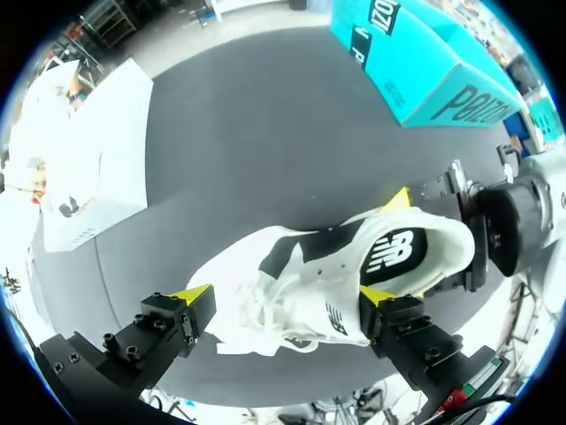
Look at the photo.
Input: Not the pixel distance, the real one: how far is the black insole near 393,251 from the dark worktop near 247,133? [cm]
Output: 22.7
Input: Which has the larger distance to the camera, the dark worktop near 247,133 or pixel 426,247?
Output: dark worktop near 247,133
Input: between the black insole near 393,251 and pixel 202,185 which is further from camera
Output: pixel 202,185
